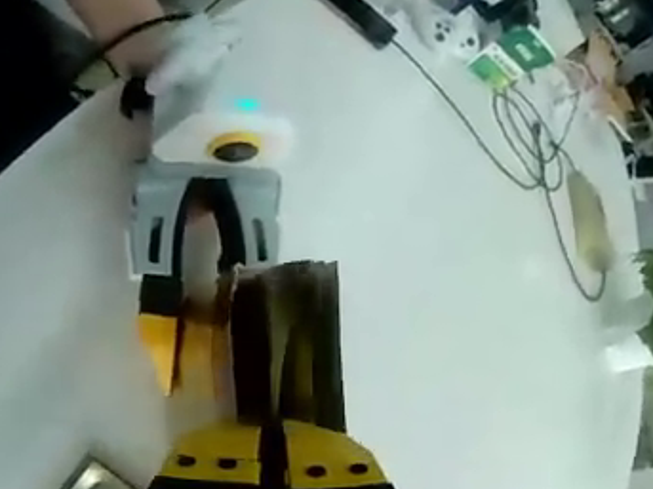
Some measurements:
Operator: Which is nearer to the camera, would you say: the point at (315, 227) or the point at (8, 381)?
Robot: the point at (8, 381)
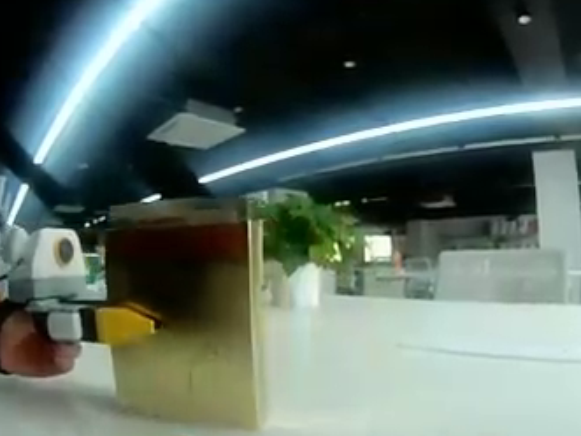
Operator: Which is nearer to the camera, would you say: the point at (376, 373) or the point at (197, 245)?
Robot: the point at (197, 245)
